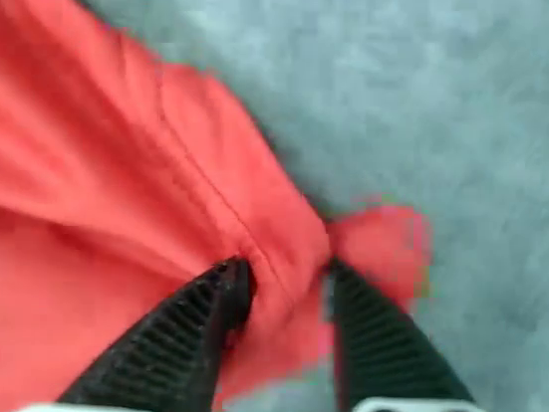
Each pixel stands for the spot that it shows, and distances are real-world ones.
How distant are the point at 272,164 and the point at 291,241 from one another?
2.3 centimetres

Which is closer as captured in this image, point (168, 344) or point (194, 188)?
point (168, 344)

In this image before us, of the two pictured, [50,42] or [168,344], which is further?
[50,42]

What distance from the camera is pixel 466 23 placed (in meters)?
0.125

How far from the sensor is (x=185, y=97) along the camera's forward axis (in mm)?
125

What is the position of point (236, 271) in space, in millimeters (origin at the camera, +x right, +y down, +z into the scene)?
(-11, 18, 125)

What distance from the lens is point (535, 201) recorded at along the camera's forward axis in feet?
0.459

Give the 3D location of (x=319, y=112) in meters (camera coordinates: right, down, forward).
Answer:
(0.013, -0.027, 0.132)

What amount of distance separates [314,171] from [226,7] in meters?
0.052

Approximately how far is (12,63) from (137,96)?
3.2cm

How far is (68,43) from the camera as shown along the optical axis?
4.82 inches

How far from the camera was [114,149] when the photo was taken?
127 millimetres

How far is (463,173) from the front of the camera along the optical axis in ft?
0.450

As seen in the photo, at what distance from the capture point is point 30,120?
120 mm

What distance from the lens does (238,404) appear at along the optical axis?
0.159 metres

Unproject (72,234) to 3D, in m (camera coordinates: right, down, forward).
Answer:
(-0.059, 0.008, 0.134)

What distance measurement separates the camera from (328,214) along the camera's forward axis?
0.455 feet

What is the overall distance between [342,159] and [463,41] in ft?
0.153

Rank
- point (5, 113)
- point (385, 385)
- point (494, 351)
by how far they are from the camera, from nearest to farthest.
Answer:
point (385, 385) → point (5, 113) → point (494, 351)

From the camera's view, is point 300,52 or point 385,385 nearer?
point 385,385

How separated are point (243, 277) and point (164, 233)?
26mm

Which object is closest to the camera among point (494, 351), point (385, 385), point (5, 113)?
point (385, 385)

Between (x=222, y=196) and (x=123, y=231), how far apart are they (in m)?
0.030
